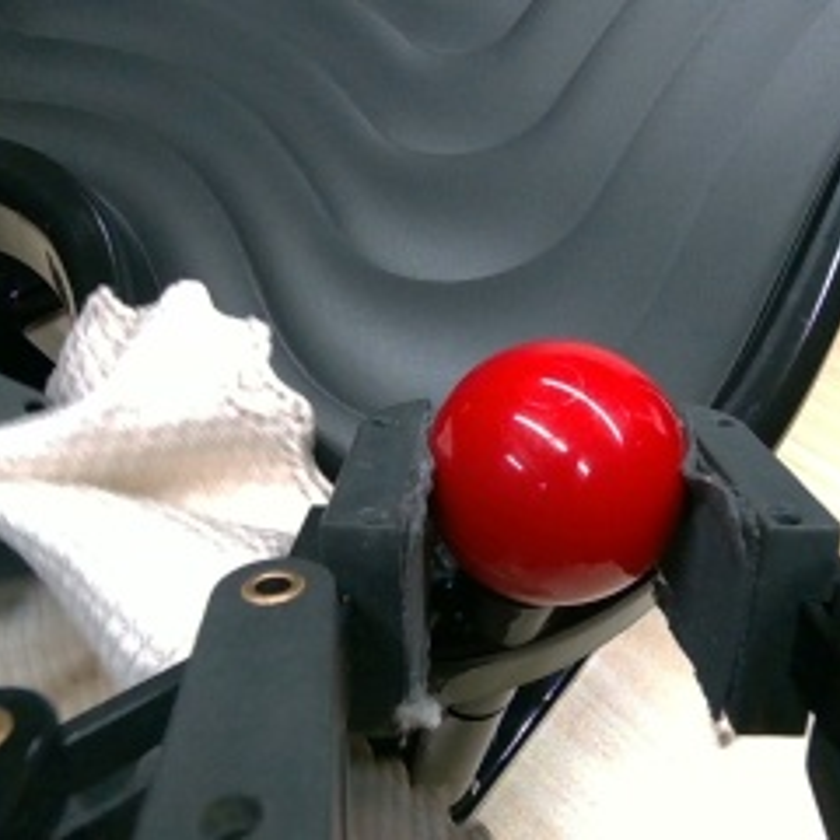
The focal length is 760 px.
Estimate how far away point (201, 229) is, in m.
0.16
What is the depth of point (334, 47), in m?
0.17
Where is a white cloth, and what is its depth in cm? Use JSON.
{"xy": [148, 488], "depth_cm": 9.9}
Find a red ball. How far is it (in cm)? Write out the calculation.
Pixel: (558, 435)
Edges: (558, 341), (558, 603)
Size in pixels = 603 - 341 = 262 px
True size: about 3.1 cm
Depth = focal length * true size / size in pixels = 760 * 3.1 / 262 = 9.0 cm
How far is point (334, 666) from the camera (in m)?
0.06
